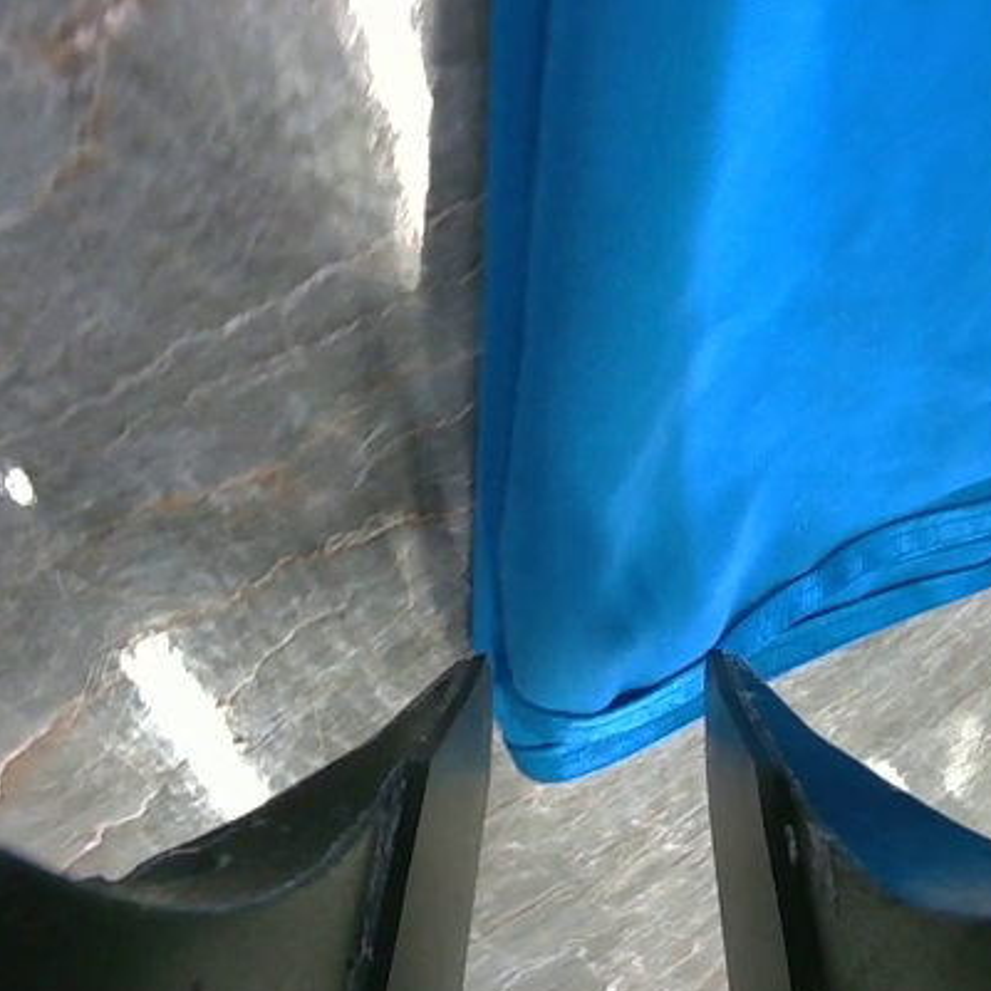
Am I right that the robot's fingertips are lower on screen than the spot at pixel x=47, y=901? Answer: no
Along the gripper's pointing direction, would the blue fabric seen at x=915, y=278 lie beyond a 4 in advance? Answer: no
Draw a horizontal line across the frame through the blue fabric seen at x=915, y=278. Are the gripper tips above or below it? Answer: below
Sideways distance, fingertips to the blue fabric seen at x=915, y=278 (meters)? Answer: 0.06 m right
